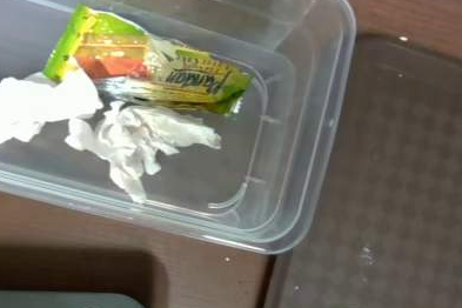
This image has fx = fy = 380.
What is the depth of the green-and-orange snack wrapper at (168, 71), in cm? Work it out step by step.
Physical span ≈ 12.4 cm
Edges: (60, 40), (243, 93)
Apparent span = √((243 - 60)² + (93 - 40)²) = 191 px
Depth = focal length × physical span / apparent span = 380 × 12.4 / 191 = 24.7 cm
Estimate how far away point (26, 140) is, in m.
0.248
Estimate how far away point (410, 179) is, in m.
0.296
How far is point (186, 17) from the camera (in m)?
0.269
